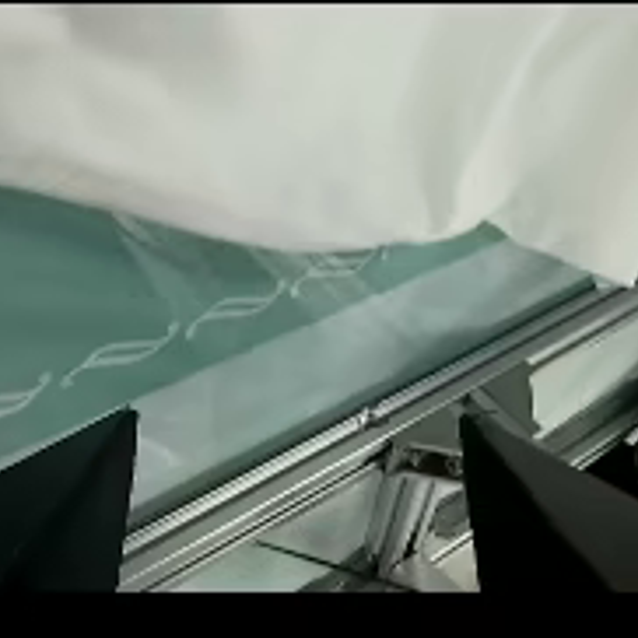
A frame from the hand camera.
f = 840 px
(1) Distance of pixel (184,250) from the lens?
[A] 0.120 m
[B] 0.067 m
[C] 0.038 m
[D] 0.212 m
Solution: [D]
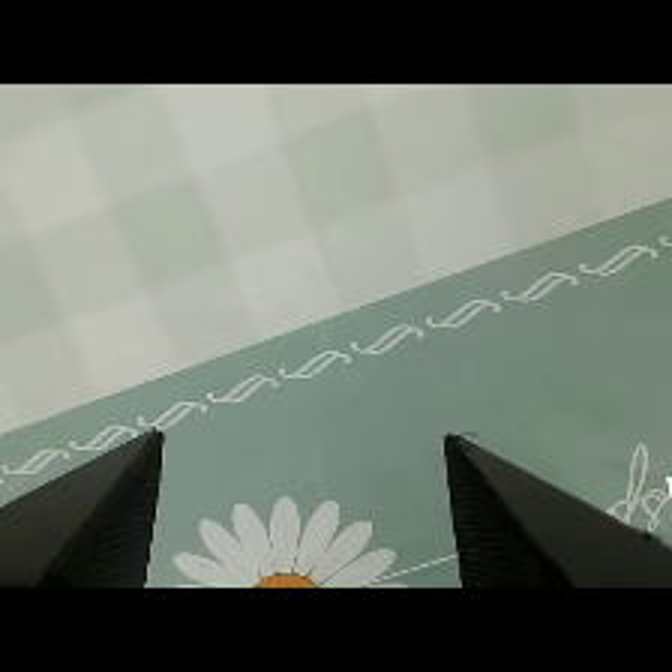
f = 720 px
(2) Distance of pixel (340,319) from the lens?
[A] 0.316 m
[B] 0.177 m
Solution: [A]
